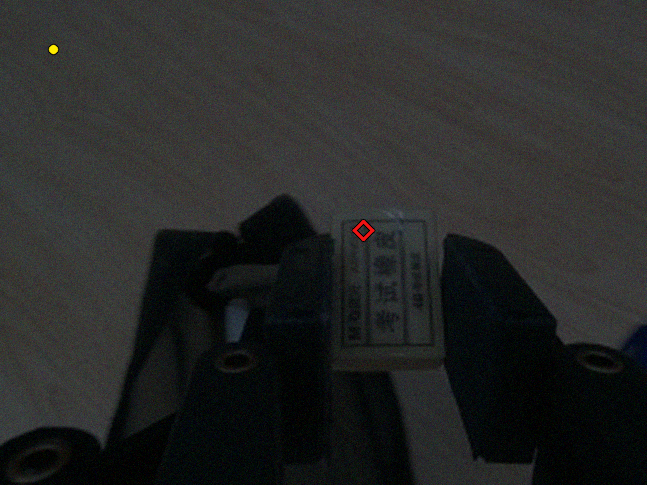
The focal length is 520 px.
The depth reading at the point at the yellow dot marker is 0.408 m.
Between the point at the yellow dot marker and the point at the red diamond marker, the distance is 0.387 m.
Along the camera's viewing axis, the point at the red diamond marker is 0.124 m out.
